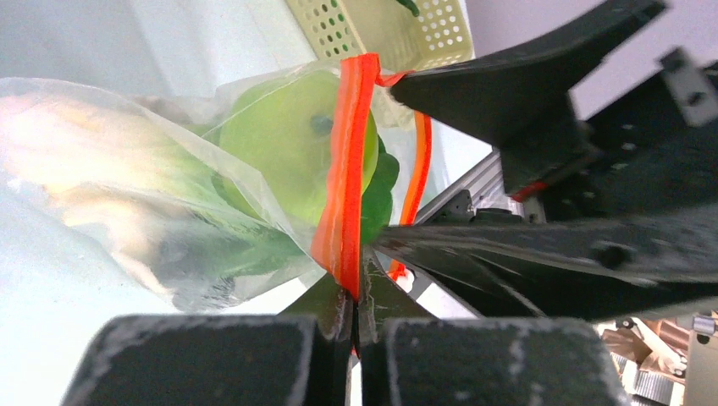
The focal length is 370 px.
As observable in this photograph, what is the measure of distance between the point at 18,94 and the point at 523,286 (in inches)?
13.98

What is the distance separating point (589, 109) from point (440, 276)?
0.692 metres

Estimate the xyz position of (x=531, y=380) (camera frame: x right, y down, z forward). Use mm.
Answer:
(14, 15, 30)

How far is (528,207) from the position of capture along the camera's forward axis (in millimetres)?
196

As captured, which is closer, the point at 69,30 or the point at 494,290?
the point at 494,290

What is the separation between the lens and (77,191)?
0.949 feet

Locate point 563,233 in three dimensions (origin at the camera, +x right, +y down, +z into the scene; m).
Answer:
(0.068, 0.010, 0.122)

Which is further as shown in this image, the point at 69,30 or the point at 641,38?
the point at 641,38

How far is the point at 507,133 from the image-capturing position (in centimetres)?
20.9

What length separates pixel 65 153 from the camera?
0.283 m

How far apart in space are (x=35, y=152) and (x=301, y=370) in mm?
345

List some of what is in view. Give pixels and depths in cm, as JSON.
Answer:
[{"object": "basket", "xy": [380, 30], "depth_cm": 51.1}]

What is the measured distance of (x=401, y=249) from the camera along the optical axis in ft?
0.459

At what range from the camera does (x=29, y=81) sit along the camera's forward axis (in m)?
0.267

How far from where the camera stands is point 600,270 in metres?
0.115

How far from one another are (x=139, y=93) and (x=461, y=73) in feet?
0.921

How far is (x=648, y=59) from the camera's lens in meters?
0.588

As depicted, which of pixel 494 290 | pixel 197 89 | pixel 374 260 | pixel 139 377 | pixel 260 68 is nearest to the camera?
pixel 139 377
